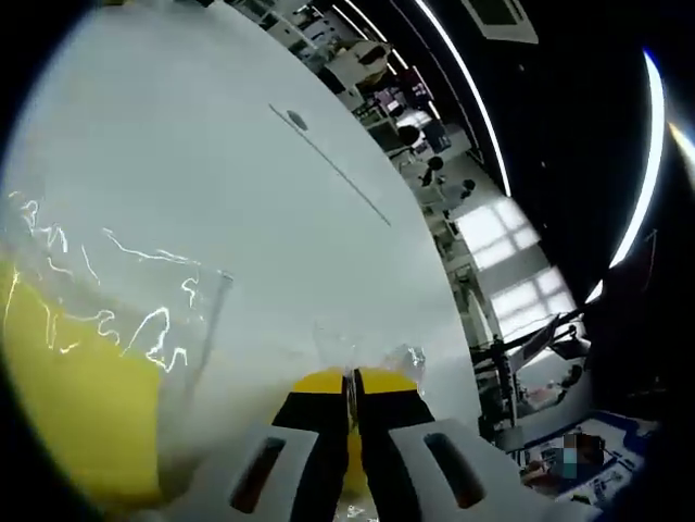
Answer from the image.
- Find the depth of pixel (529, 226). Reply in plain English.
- It's about 4.01 m away.
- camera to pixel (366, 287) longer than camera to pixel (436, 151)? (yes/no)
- No.
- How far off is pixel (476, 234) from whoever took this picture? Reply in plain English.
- Roughly 4.73 m.
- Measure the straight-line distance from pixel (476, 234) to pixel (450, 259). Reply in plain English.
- Just about 1.12 m.
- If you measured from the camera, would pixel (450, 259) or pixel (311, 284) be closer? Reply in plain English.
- Pixel (311, 284) is closer.
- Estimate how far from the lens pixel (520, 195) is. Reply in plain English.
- Depth: 4.17 m.
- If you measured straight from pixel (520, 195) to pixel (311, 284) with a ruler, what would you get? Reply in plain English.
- 5.88 m
